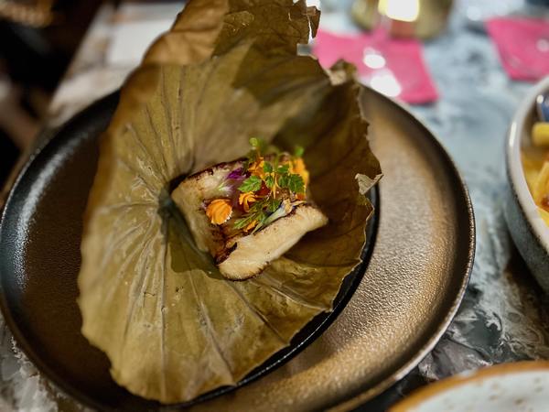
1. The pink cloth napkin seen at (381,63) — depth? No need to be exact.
~65 centimeters
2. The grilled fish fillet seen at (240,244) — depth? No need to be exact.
~45 centimeters
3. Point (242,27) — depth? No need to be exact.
~48 centimeters
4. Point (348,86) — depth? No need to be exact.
~51 centimeters
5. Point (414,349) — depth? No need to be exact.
~42 centimeters
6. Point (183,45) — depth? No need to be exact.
~40 centimeters
